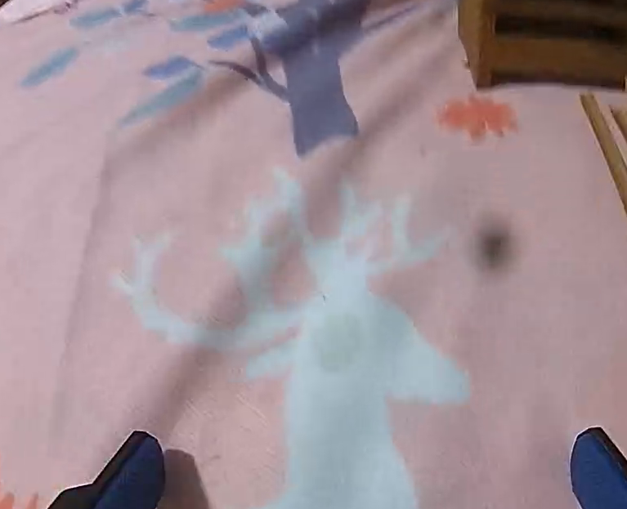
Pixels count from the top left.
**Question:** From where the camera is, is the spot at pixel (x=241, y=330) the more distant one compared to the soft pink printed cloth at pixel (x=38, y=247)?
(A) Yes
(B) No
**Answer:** B

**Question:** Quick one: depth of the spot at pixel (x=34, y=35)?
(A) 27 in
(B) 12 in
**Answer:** B

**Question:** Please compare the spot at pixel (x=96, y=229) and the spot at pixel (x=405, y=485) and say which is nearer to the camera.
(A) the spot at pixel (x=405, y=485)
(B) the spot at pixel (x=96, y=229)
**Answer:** A

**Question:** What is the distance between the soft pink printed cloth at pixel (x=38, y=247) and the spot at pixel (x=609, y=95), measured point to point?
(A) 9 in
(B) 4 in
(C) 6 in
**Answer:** A

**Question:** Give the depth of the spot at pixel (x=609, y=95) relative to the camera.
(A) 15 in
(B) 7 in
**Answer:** B

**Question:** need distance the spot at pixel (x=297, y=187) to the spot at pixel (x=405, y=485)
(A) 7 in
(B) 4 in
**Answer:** B

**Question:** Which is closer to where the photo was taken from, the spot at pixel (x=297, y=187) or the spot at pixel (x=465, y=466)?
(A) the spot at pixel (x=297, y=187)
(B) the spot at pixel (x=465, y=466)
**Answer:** B

